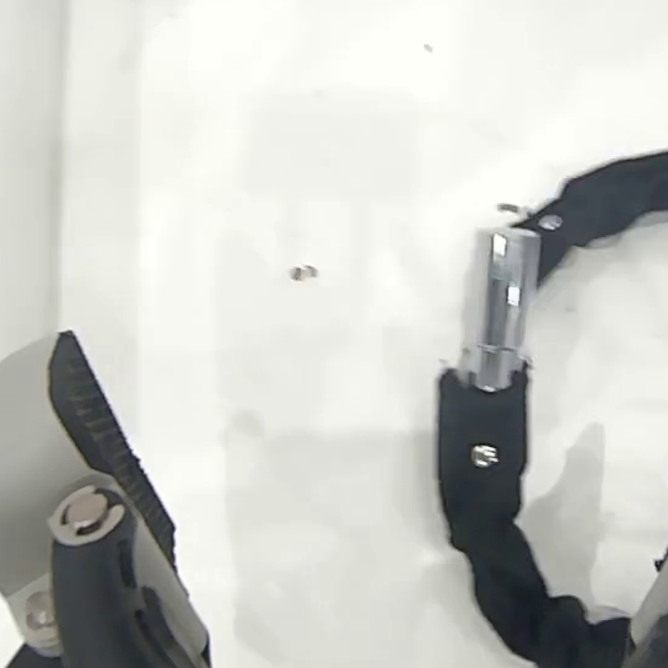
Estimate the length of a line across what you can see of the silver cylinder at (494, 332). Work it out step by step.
Real size ≈ 5.1 cm
Endpoints: (485, 391), (512, 226)
Size in pixels = √((512 - 485)² + (391 - 226)²) = 167 px
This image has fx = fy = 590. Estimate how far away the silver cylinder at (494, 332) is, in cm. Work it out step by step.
Depth = focal length · real size / size in pixels = 590 · 5.1 / 167 = 18.0 cm
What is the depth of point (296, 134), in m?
0.23
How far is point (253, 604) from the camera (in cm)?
19.3
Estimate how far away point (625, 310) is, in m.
0.20
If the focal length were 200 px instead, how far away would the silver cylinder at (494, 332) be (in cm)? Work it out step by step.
Depth = focal length · real size / size in pixels = 200 · 5.1 / 167 = 6.1 cm
